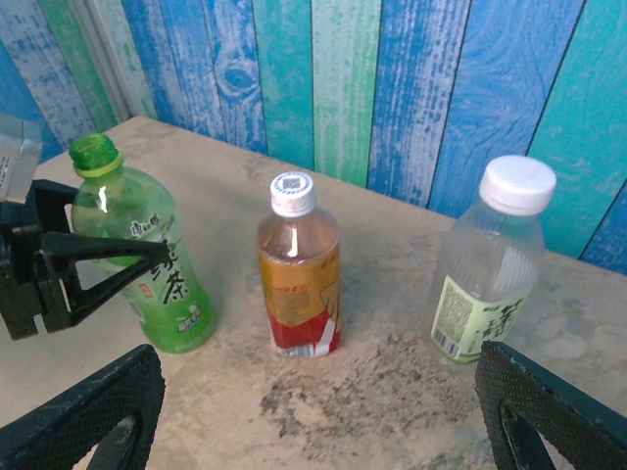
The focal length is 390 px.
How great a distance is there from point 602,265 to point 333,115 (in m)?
0.383

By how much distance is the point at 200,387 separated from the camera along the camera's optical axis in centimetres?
34.9

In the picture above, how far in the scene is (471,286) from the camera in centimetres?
26.4

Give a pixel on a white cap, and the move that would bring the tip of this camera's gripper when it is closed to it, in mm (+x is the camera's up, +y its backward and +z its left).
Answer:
(517, 183), offset (61, -125, -117)

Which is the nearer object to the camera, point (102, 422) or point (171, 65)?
point (102, 422)

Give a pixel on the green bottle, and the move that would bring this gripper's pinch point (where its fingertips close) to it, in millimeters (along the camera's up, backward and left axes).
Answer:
(162, 284), offset (-9, -216, 125)

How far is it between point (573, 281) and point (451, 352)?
20.3 centimetres

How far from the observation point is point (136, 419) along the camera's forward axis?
0.084 metres

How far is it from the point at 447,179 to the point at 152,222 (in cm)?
36.8

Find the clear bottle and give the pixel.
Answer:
(487, 274)

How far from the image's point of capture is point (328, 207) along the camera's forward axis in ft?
1.737

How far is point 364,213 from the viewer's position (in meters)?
0.516

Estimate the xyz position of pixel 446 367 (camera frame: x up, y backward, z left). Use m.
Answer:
(-0.121, -0.342, -0.119)

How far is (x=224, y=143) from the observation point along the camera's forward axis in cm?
67.4

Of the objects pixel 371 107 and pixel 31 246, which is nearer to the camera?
pixel 31 246

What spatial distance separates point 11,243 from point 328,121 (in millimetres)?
413

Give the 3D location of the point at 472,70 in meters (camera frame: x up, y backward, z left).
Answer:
(0.173, -0.406, -0.170)

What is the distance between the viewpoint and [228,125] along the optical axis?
2.214 ft

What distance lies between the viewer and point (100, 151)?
0.245m

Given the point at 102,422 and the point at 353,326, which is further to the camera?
the point at 353,326

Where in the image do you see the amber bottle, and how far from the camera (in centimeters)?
(299,284), 28.5 centimeters
